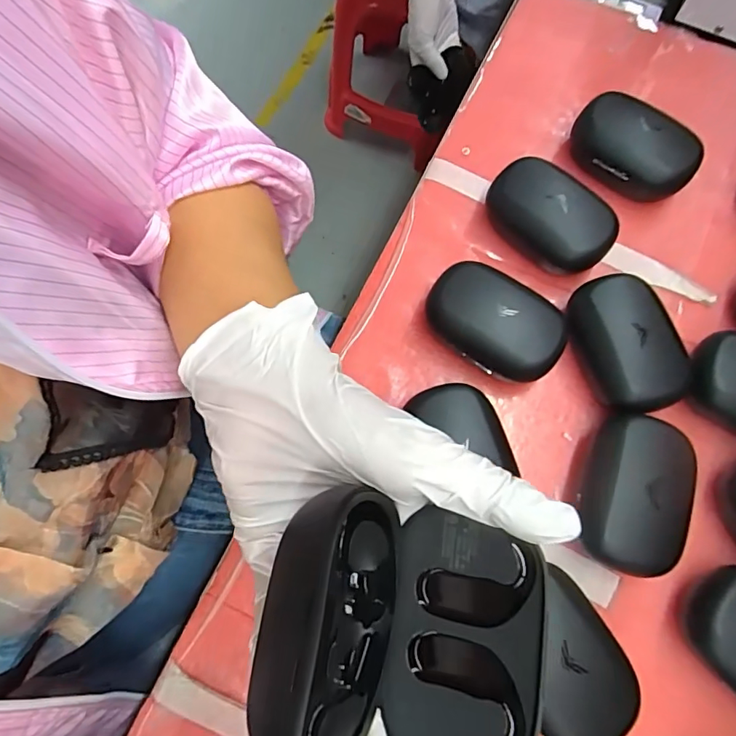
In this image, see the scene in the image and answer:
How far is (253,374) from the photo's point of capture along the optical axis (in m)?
0.183

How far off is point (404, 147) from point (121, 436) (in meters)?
1.187

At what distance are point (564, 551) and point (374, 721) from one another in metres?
0.159

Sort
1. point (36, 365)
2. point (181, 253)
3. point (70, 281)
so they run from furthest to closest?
point (181, 253), point (70, 281), point (36, 365)

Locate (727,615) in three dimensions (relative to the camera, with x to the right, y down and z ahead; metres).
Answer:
(0.183, 0.126, 0.249)

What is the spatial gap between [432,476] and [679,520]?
0.562 feet

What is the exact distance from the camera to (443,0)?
65.1 centimetres

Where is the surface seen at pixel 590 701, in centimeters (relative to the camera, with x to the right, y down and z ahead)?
(10.5, 15.7, 23.1)

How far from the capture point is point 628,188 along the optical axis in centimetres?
34.4

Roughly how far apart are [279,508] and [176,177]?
176 millimetres

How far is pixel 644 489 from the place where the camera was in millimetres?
260

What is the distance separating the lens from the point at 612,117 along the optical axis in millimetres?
340

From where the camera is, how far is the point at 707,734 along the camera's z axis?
10.01 inches

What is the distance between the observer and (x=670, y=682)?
0.264 meters

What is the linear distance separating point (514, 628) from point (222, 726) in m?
0.181

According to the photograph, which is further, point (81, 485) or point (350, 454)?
point (81, 485)

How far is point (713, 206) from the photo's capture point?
1.193ft

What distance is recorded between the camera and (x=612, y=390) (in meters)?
0.292

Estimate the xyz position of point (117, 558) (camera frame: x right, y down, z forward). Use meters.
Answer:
(-0.126, 0.096, 0.246)

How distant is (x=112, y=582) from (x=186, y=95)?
0.820ft

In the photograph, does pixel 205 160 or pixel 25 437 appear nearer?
pixel 25 437

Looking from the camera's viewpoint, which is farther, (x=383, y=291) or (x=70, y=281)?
(x=383, y=291)

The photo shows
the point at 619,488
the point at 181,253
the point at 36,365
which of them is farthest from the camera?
the point at 619,488
